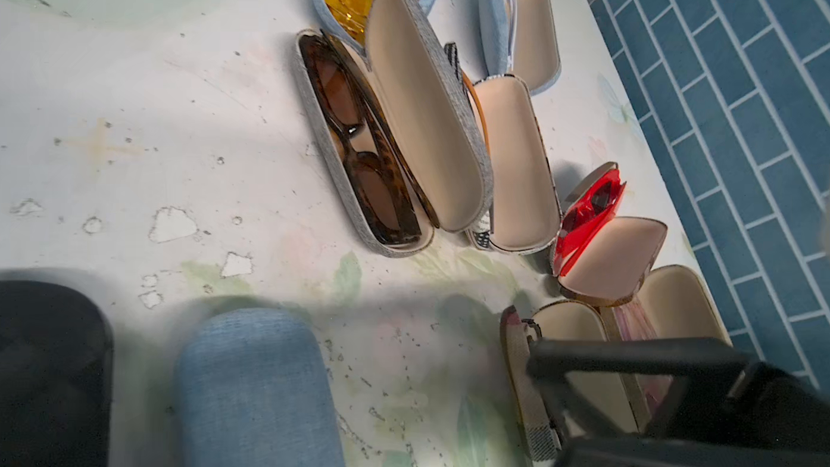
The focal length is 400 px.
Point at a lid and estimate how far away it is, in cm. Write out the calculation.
Pixel: (431, 128)
Opposite edges: (372, 4), (478, 218)
Size in the image = √((478 − 372)² + (218 − 4)²) = 239 px
True size ≈ 15.7 cm
Distance = focal length × true size / size in the image = 400 × 15.7 / 239 = 26.3 cm
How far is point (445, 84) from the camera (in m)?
0.24
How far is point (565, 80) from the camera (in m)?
0.52
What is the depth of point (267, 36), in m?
0.27
